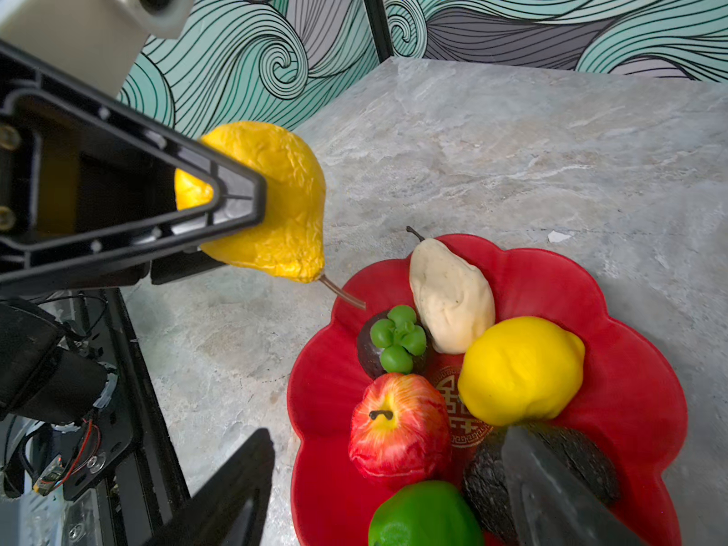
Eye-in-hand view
In camera coordinates, point (602, 191) has a depth of 31 cm.
Going straight from point (512, 431) to point (602, 191) covers 34 cm.
Of point (613, 126) and point (495, 122), the lower depth value goes to point (613, 126).
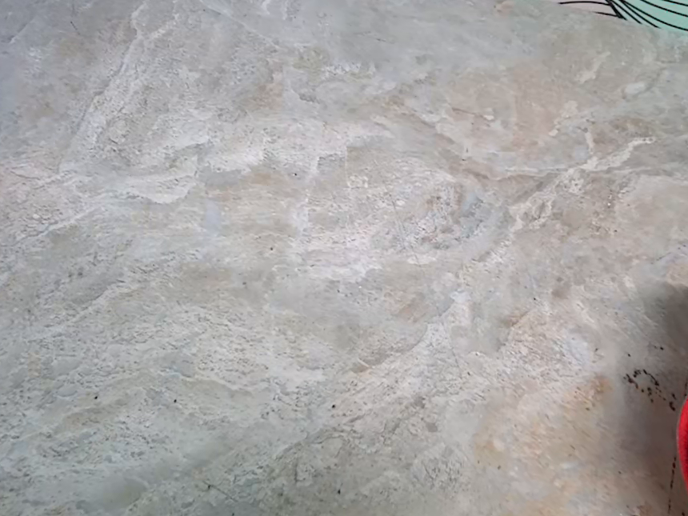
In camera coordinates, point (100, 330) has a depth of 29 cm.
Going straight from point (684, 230) to point (430, 87) covers 22 cm.
Of point (430, 87) and point (69, 163), the lower depth value goes to point (69, 163).
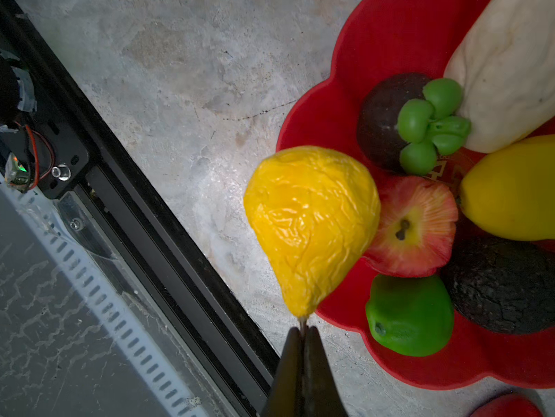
In camera coordinates, point (275, 361) has a depth of 24 cm.
Going straight from point (120, 342) to point (530, 330) covers 36 cm.
Of point (377, 302) and point (120, 342), the lower depth value goes to point (377, 302).
